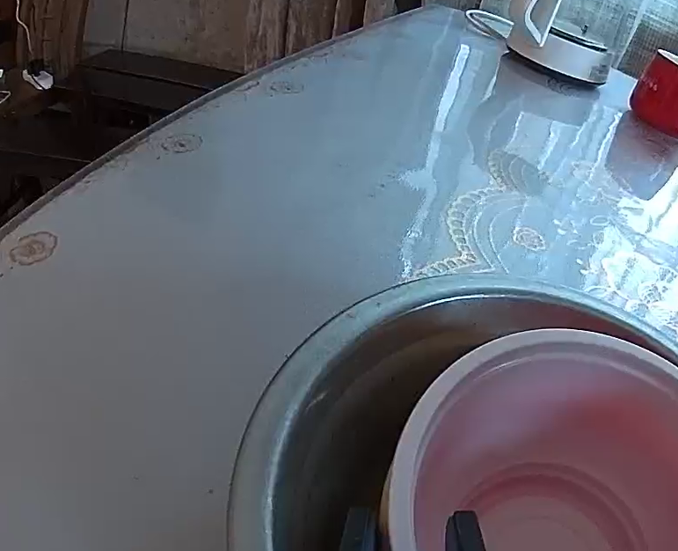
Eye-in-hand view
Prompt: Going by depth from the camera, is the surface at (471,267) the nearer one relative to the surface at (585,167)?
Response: Yes.

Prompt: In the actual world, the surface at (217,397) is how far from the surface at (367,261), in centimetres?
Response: 10.3

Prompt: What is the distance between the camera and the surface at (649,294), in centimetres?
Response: 28.1

